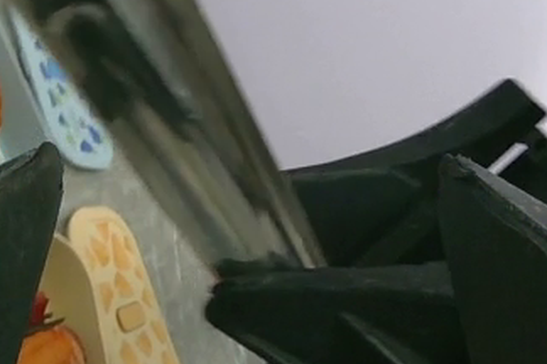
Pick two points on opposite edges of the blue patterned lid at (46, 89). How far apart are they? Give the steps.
True size ~ 13.0 cm
Edge pixels: (17, 47), (101, 169)
Size in pixels = sqrt((101 - 17)**2 + (169 - 47)**2) = 148 px
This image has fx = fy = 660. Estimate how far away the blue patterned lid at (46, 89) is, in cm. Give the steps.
Depth = focal length * true size / size in pixels = 660 * 13.0 / 148 = 58.0 cm
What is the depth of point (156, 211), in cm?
68.0
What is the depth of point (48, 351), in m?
0.352
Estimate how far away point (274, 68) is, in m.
0.890
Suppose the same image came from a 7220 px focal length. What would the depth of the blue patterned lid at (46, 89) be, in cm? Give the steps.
Depth = focal length * true size / size in pixels = 7220 * 13.0 / 148 = 634.2 cm
